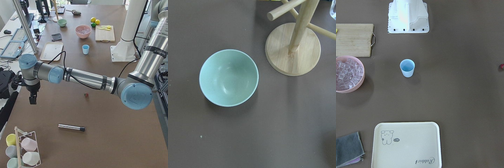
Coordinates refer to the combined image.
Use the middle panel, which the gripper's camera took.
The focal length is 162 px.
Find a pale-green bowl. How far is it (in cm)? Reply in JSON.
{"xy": [229, 77], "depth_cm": 41.6}
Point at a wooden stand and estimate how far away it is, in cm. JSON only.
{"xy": [293, 49], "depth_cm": 41.0}
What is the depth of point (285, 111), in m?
0.413
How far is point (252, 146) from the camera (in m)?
0.396
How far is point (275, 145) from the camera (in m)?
0.397
